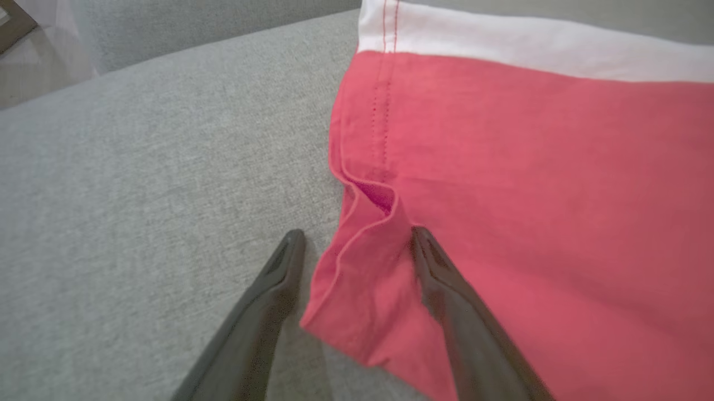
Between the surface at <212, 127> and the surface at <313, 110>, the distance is 1.6 inches.
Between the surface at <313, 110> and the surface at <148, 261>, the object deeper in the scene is the surface at <313, 110>.
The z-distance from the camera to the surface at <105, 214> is 3.7 inches.
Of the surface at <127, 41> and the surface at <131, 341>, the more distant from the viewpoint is the surface at <127, 41>.
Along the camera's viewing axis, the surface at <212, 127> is 4.3 inches out.
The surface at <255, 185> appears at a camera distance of 3.9 inches.
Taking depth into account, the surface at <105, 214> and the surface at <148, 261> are 1.0 inches apart.
